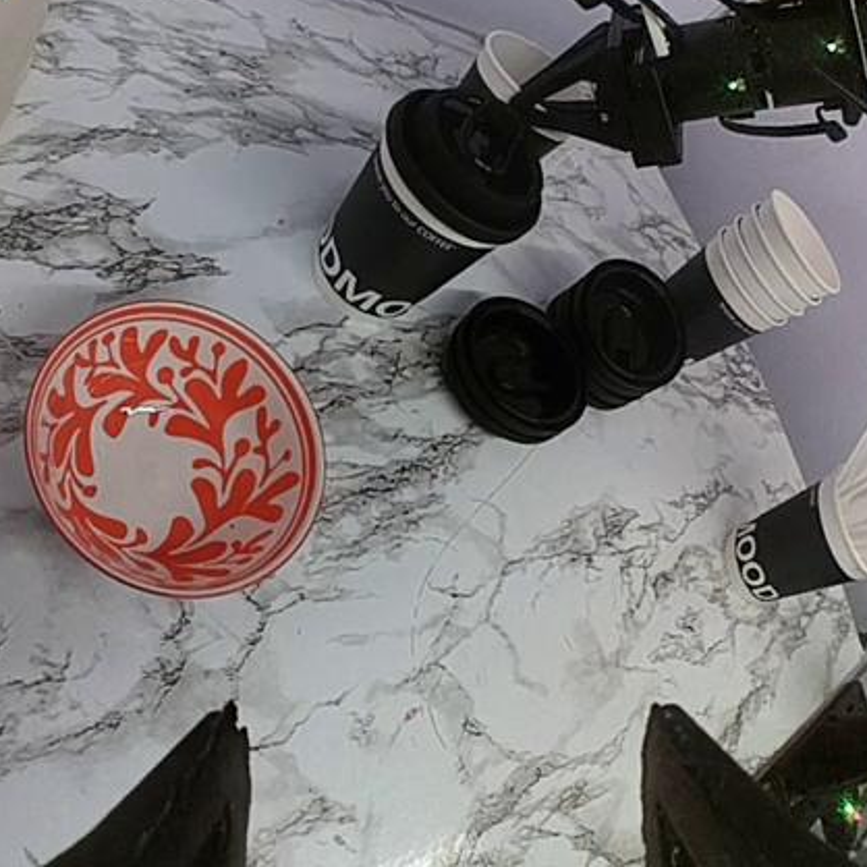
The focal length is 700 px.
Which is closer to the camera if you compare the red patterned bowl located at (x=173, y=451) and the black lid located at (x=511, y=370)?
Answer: red patterned bowl
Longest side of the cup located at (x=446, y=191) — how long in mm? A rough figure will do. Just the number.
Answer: 129
